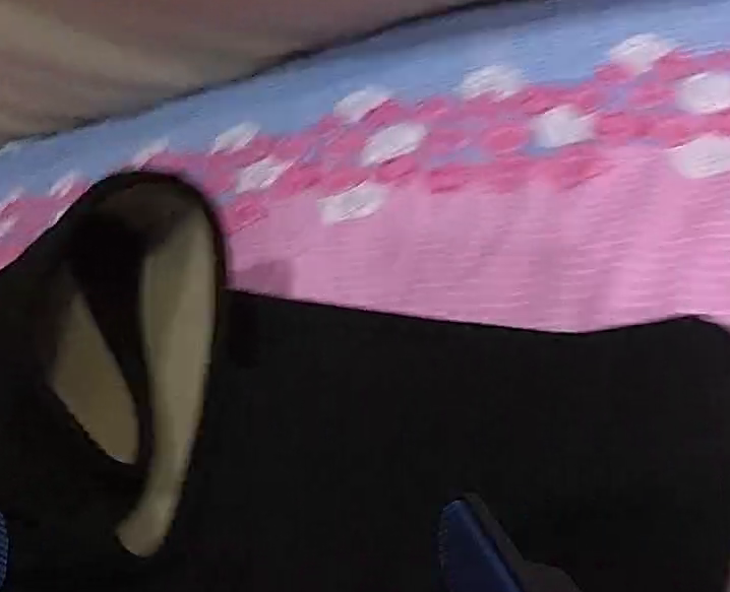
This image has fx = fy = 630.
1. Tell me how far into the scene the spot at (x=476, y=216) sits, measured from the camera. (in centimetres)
30.7 centimetres
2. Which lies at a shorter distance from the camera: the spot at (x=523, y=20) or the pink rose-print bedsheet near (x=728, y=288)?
the pink rose-print bedsheet near (x=728, y=288)
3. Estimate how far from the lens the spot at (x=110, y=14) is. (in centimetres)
45.3 centimetres
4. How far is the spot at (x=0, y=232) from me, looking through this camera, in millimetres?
520 millimetres
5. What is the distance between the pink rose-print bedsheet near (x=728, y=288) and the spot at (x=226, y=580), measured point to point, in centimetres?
22.4 centimetres
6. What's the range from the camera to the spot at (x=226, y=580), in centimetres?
19.9 centimetres
